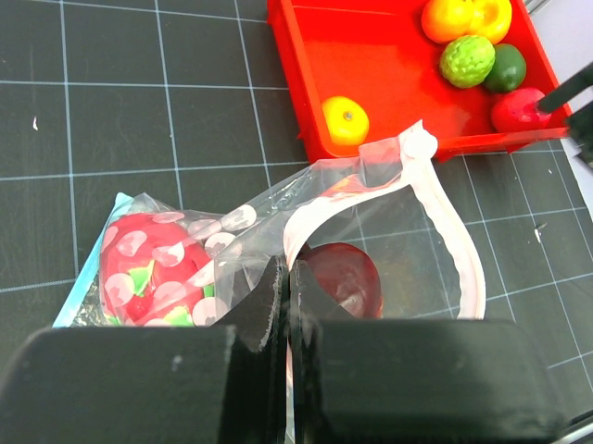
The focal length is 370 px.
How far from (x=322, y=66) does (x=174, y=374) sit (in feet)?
1.754

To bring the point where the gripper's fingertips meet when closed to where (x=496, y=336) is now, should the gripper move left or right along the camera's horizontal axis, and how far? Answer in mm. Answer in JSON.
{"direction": "right", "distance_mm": 22}

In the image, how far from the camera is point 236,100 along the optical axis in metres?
0.455

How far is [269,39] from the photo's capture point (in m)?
0.498

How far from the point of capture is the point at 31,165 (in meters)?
0.357

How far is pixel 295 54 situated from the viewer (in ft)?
1.347

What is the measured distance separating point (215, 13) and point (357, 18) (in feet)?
0.714

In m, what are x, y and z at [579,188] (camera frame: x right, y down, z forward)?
(0.496, -0.063, 0.632)

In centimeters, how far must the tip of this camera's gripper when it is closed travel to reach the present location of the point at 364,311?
11.6

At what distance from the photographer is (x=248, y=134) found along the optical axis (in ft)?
1.466

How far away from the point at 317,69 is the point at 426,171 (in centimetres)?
37.1

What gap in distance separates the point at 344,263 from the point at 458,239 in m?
0.083

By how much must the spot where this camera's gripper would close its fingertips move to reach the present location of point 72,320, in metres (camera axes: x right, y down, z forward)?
(-0.202, 0.070, 0.179)

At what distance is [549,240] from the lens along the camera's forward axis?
0.570m

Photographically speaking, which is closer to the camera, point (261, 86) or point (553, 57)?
point (261, 86)

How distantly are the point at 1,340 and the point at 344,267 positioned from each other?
11.94 inches

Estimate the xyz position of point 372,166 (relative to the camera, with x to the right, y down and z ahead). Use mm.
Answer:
(43, -32, 205)

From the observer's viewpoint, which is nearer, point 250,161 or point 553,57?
point 250,161

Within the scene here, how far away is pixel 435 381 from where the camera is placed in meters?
0.031

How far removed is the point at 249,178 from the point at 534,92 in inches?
17.69

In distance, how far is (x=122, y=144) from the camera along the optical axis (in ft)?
1.289

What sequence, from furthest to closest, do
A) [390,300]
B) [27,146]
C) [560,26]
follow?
[560,26], [390,300], [27,146]

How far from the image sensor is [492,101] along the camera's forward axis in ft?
1.997

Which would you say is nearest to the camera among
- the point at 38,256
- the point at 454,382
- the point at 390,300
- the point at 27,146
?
the point at 454,382

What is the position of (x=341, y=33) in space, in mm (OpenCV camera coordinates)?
(65, -284, 538)

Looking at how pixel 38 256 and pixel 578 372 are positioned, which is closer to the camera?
pixel 38 256

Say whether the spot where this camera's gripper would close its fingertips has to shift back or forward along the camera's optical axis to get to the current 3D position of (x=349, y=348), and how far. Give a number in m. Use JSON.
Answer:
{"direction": "back", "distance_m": 0.115}
